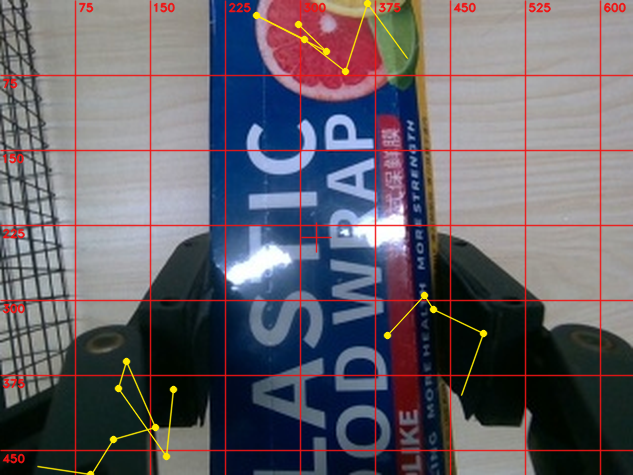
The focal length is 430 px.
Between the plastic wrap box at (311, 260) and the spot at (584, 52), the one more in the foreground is the plastic wrap box at (311, 260).
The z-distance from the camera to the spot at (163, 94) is 0.229 metres.
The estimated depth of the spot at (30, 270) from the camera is 0.211 metres.
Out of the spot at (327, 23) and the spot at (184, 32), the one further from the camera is the spot at (184, 32).
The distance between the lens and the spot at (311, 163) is 0.076 metres.
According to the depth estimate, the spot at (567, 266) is 0.264 metres from the camera.
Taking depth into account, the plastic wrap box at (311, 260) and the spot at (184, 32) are 0.211 metres apart.
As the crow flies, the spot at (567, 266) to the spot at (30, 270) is 0.300 metres.
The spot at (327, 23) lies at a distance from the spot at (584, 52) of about 0.265 metres.
